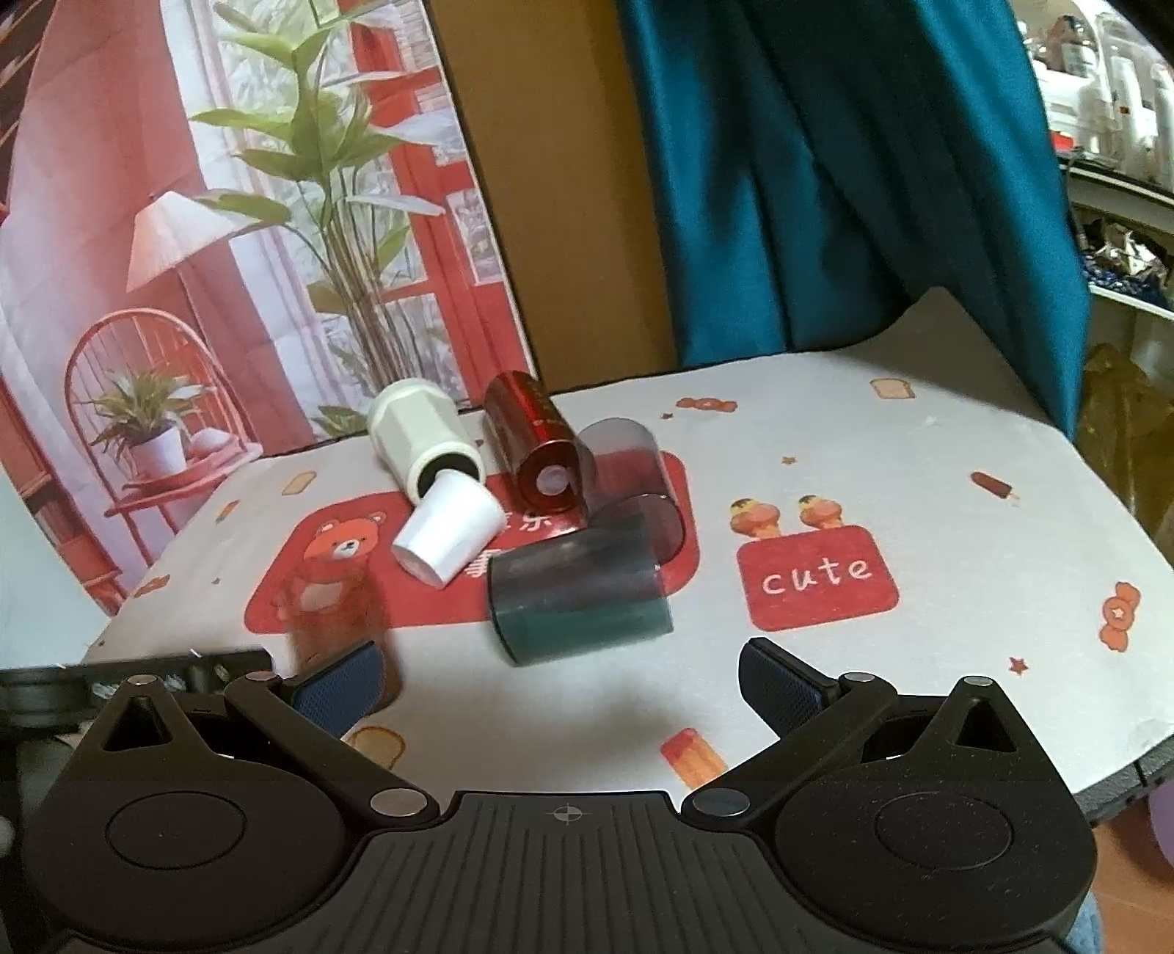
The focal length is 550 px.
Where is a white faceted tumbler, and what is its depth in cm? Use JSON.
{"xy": [422, 439], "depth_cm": 42.7}
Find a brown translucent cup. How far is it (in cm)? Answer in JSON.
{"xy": [334, 624], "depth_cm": 37.8}
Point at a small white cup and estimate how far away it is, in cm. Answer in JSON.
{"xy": [447, 531], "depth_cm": 36.5}
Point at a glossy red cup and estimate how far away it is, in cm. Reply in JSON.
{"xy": [535, 452], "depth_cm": 39.5}
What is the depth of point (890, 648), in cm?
25.2
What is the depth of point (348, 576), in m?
0.423
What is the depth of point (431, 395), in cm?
49.0
